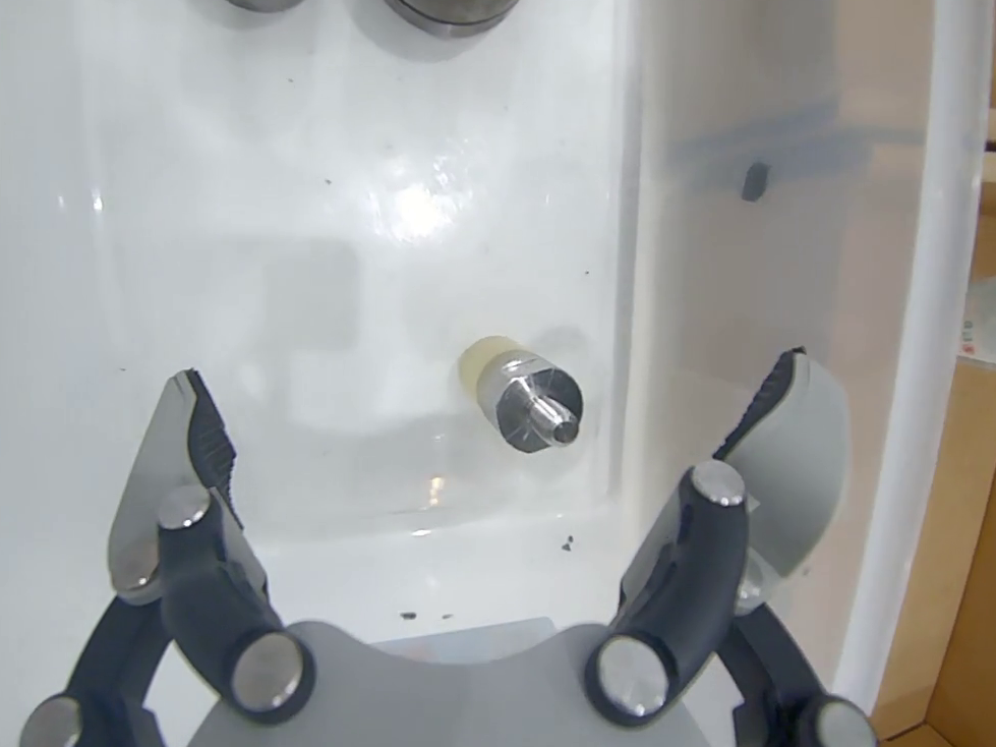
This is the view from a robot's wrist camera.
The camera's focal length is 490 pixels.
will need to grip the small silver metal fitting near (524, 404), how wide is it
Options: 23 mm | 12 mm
23 mm
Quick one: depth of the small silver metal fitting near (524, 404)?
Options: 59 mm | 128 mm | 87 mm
128 mm
